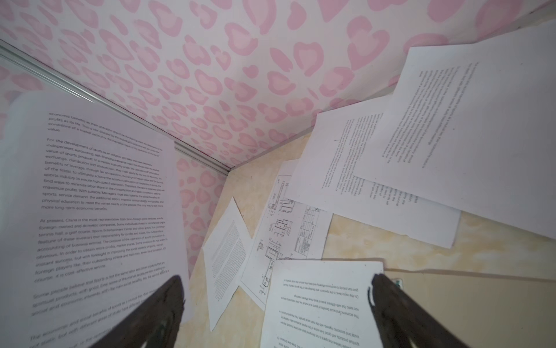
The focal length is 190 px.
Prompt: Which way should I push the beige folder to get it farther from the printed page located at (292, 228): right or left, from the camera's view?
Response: Right

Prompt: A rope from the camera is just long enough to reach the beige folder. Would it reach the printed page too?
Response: No

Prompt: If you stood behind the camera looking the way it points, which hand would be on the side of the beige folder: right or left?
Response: Right

